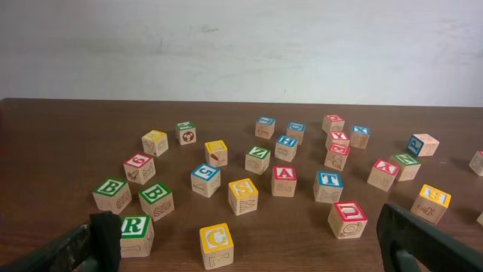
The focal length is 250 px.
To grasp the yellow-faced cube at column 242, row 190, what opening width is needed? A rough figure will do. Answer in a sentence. I'd estimate 4 centimeters.
